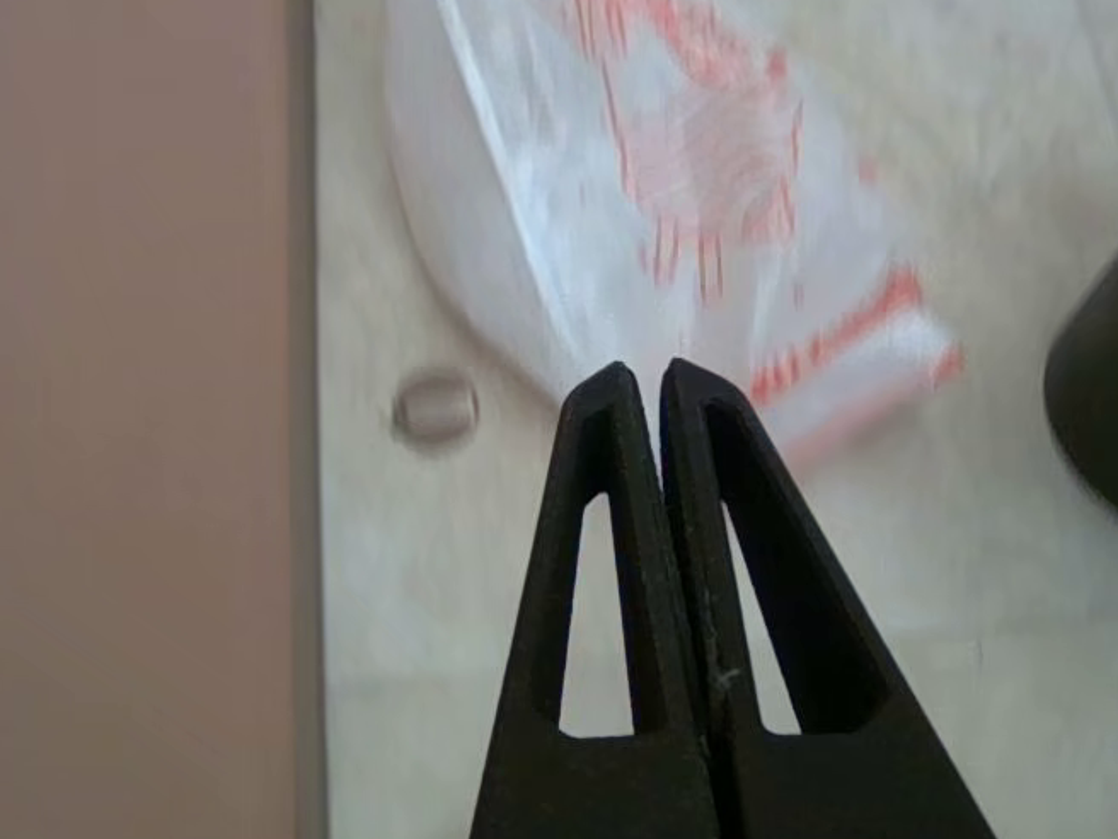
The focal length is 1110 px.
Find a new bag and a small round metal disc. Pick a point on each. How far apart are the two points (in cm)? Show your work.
New bag: at (645, 144), depth ≈ 71.7 cm
Small round metal disc: at (437, 410), depth ≈ 76.3 cm
Offset across the image ≈ 22.1 cm
Depth offset = 76.3 − 71.7 = 4.6 cm
Distance = √(offset across the image² + depth offset²) = √(22.1² + 4.6²) = 22.6 cm
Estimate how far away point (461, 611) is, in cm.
70.8
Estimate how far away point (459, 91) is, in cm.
69.0
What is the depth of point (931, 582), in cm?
71.5
